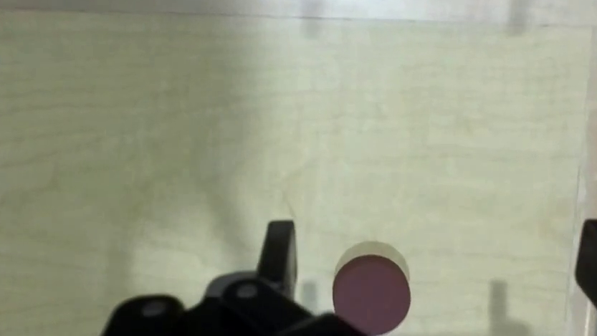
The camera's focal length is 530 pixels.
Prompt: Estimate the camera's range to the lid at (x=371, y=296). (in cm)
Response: I'd say 25.6 centimetres.

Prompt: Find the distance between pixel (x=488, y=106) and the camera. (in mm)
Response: Approximately 258 millimetres.

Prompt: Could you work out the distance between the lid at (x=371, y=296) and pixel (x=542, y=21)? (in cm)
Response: ~16.0 centimetres

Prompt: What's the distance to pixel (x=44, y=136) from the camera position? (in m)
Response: The camera is 0.271 metres from pixel (x=44, y=136).

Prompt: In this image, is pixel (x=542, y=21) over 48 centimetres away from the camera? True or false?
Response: False.

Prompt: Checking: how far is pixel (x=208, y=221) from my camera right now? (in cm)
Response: The depth is 27.2 centimetres.

